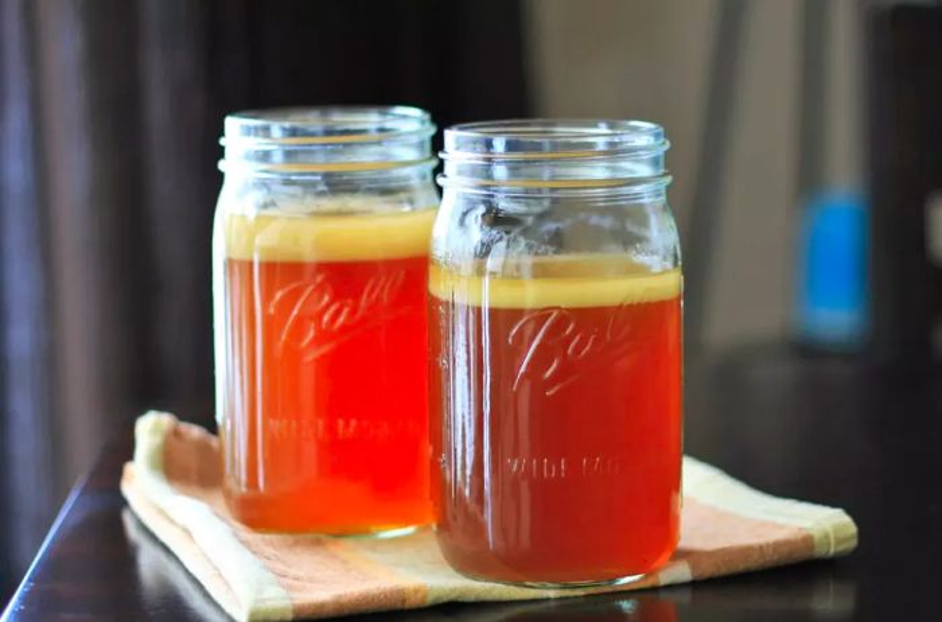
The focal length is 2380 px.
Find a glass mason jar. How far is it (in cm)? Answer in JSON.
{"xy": [555, 354], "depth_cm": 88.4}
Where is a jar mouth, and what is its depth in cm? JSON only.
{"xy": [555, 154], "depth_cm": 88.9}
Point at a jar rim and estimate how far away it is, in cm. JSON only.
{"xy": [553, 137], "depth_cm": 89.8}
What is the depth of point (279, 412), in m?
0.981
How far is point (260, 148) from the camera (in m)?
0.987
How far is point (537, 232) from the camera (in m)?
0.896
